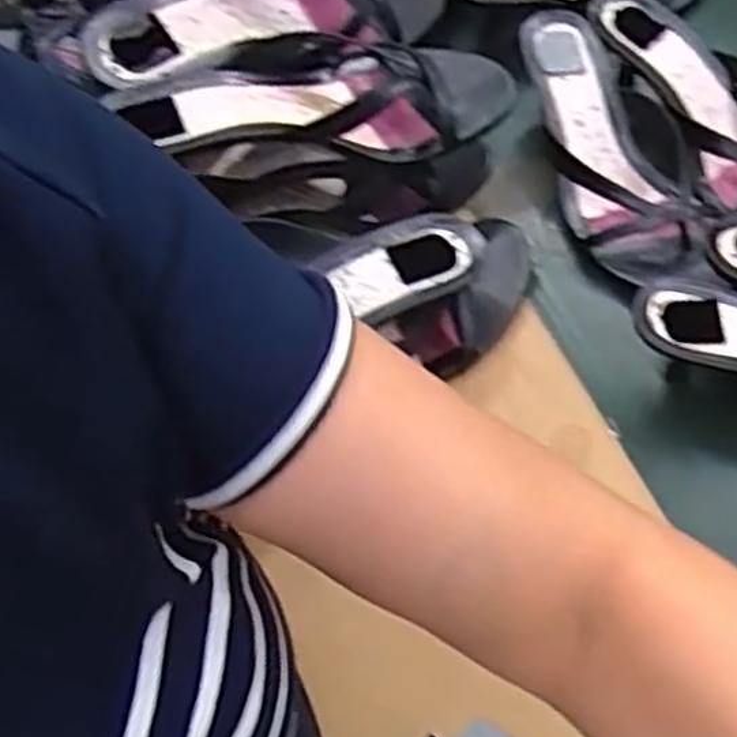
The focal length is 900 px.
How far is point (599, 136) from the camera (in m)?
0.614
